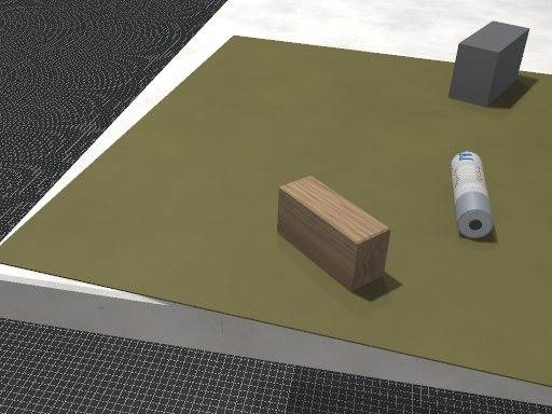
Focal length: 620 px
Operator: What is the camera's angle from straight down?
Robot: 57°.
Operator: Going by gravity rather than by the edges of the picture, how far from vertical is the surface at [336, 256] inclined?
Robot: 0°.
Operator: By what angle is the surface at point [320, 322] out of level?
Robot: 0°.
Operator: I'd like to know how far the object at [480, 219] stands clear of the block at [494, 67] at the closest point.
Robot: 11.5 centimetres.
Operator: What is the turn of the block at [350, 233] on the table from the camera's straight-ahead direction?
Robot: 38°.
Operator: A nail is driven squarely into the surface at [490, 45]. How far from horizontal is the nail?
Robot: 88°.
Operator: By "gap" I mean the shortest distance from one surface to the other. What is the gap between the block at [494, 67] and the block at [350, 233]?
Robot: 21.2 centimetres.
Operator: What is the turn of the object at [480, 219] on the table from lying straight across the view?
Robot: 80°.
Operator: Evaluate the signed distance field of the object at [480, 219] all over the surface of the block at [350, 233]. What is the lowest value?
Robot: 5.6 centimetres.
